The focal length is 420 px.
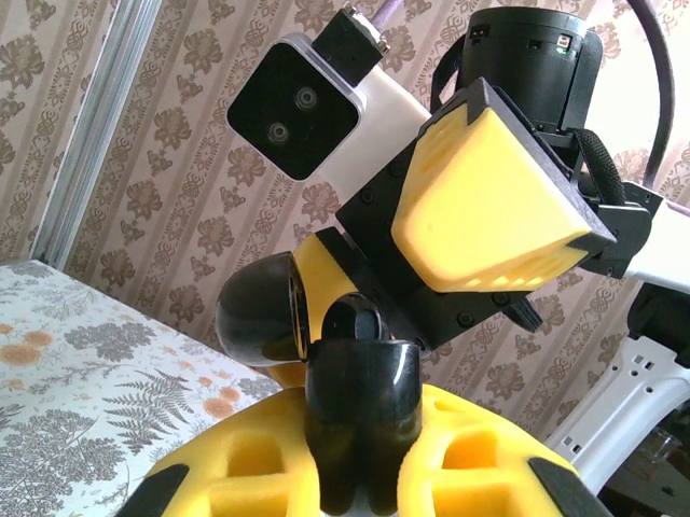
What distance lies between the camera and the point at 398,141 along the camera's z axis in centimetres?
17.6

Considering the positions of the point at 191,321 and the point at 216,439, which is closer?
the point at 216,439

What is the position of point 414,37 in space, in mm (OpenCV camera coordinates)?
(104, -351, 660)

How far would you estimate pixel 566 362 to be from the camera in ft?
2.35

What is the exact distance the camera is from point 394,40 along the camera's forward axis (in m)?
0.66

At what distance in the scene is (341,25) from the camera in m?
0.15

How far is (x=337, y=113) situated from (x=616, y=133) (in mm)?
680

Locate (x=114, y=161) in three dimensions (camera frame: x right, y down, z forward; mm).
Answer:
(-406, -171, 723)

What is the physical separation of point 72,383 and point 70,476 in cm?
13.2

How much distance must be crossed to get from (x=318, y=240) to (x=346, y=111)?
0.05 meters

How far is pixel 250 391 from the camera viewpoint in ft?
2.06

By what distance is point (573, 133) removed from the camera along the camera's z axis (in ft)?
0.74

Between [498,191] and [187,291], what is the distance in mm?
740

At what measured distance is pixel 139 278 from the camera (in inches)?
29.66

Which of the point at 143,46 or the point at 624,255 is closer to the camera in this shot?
the point at 624,255

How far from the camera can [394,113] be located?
170mm

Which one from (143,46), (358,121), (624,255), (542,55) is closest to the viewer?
(358,121)

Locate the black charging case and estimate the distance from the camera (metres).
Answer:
[361, 415], 0.065 metres
